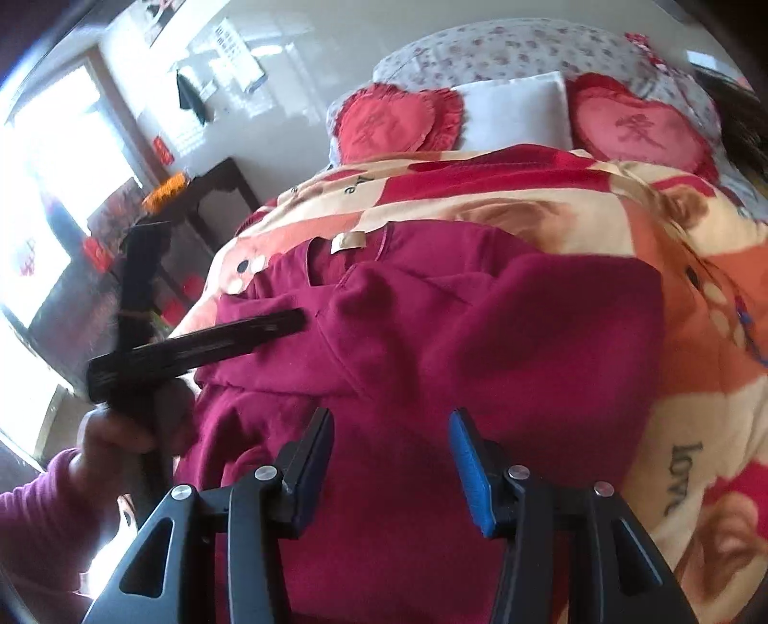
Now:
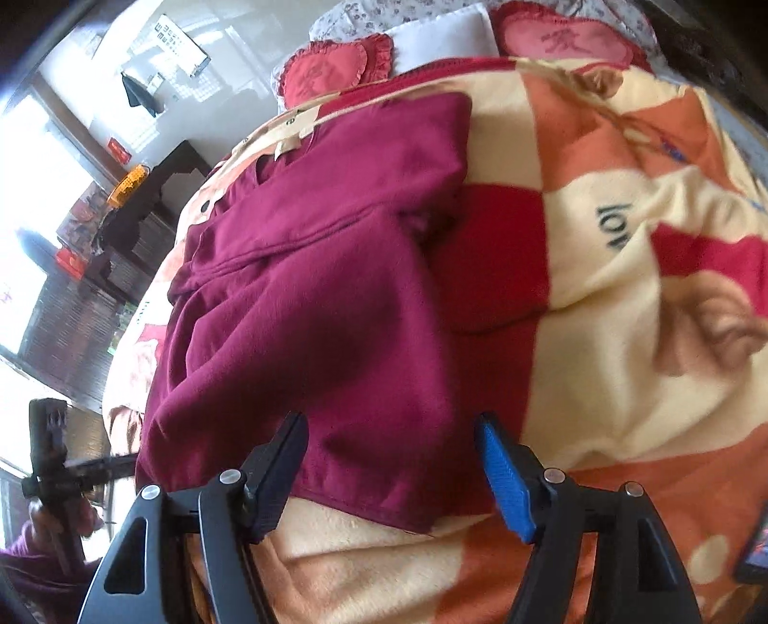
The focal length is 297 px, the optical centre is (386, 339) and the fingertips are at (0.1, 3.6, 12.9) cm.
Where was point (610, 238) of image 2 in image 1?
[673, 482]
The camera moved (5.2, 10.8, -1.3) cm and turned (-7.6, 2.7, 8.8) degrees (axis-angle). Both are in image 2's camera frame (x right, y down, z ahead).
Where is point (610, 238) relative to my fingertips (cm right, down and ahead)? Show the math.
Match in image 1: (673, 482)
Lens distortion: too large to triangulate
Estimated depth ~ 13.2 cm
Right of the camera ~ 13.4 cm
Down from the camera ~ -6.0 cm
From the fingertips = (right, down, depth) - fingertips = (13.4, -6.0, 13.2) - (0.1, 3.6, 12.9) = (13.3, -9.6, 0.3) cm
Would the fingertips close on that exact spot? no
